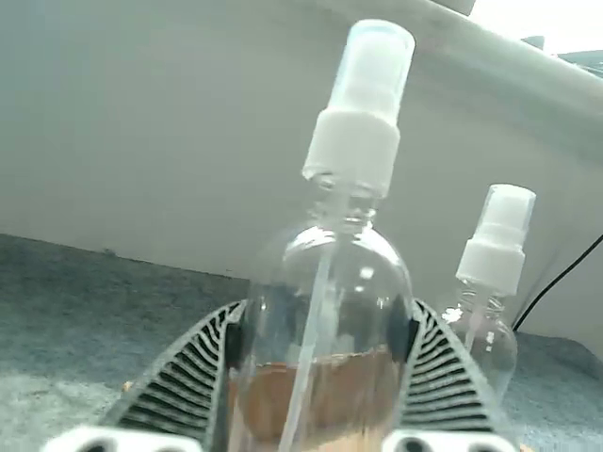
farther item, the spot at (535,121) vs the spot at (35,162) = The spot at (535,121)
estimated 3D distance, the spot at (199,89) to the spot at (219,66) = 25 mm
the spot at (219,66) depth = 343 mm
